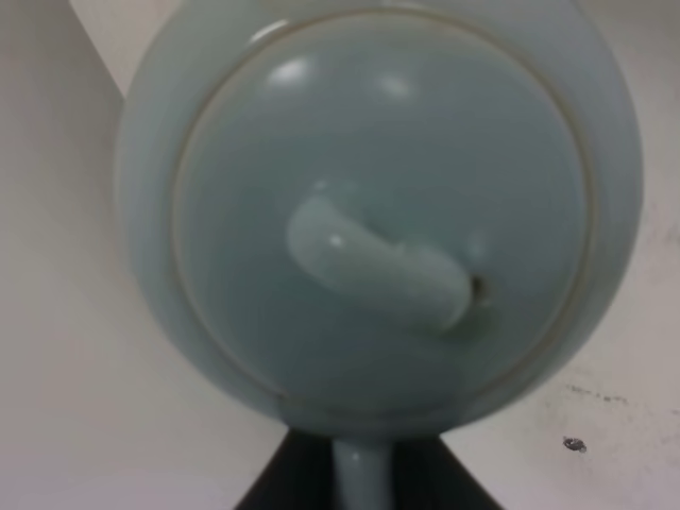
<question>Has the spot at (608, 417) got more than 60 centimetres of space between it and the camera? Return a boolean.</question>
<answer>False</answer>
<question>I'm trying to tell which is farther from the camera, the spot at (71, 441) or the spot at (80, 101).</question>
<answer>The spot at (71, 441)</answer>
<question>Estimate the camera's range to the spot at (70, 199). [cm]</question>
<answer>38.2 centimetres</answer>
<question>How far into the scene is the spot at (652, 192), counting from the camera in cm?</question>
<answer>19.2 centimetres</answer>
